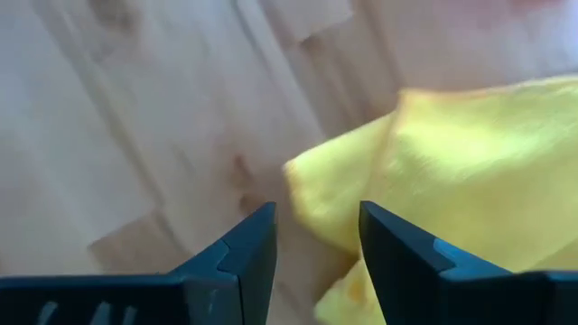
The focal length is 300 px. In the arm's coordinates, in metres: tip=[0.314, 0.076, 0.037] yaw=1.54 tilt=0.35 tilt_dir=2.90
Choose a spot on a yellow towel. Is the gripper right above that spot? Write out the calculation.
Yellow towel: at (464, 162)
Going straight down, the gripper lands at: (308, 201)
Offset right in the picture ≈ 0.072 m
Offset up in the picture ≈ 0.019 m
Picture right, in the arm's axes = (cos(yaw), sin(yaw)) = (cos(1.54), sin(1.54)) = (0.031, 1.000)
Picture up, in the arm's axes = (-sin(yaw), cos(yaw)) = (-1.000, 0.031)
Move = offset right × picture right + offset up × picture up = 0.072 × (0.031, 1.000) + 0.019 × (-1.000, 0.031) = (-0.017, 0.073) m
New position = tip + move = (0.314, 0.076) + (-0.017, 0.073) = (0.297, 0.149) m
Length of the move = √((-0.017)² + 0.073²) = 0.075 m
Lined up (within 0.02 m)? 0.075 ≥ 0.02, so no
